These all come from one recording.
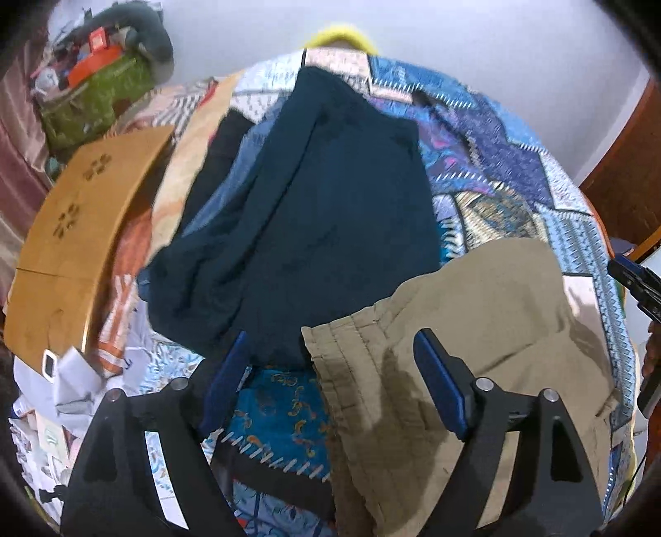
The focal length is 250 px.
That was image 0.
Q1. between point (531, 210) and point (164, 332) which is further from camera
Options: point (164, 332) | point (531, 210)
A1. point (531, 210)

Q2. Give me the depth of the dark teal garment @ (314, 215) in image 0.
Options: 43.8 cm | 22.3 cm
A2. 22.3 cm

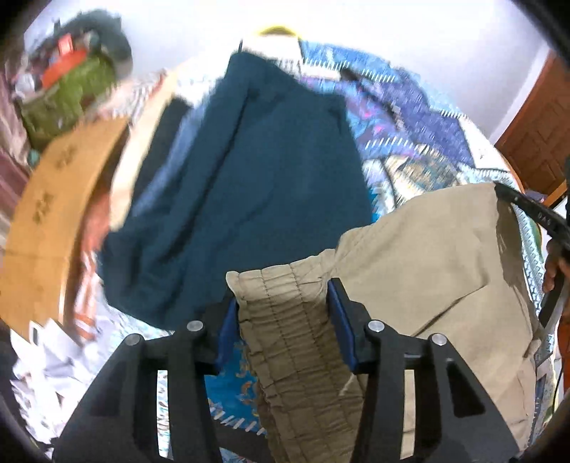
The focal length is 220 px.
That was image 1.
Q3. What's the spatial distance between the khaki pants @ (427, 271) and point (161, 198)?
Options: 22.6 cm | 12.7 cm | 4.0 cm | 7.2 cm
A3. 22.6 cm

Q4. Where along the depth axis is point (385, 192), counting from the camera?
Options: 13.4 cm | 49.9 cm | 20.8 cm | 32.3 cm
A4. 20.8 cm

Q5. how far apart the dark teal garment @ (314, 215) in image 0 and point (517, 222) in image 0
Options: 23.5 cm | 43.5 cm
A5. 23.5 cm

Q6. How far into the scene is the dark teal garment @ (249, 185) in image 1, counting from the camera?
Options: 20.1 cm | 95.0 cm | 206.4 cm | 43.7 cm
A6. 20.1 cm

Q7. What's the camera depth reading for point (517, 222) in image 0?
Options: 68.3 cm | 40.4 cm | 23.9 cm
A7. 23.9 cm

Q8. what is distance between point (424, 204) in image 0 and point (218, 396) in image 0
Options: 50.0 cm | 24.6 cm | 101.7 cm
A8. 24.6 cm

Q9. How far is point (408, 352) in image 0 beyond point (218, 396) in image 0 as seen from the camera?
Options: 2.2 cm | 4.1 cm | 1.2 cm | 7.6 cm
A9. 7.6 cm

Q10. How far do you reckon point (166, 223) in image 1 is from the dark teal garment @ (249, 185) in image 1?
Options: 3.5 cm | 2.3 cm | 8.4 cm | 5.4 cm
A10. 8.4 cm

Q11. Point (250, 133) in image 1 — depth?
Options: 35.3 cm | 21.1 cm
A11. 21.1 cm

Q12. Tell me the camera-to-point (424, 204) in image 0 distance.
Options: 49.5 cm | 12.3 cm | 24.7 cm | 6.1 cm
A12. 24.7 cm

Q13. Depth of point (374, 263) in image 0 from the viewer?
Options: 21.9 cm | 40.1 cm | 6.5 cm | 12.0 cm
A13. 21.9 cm

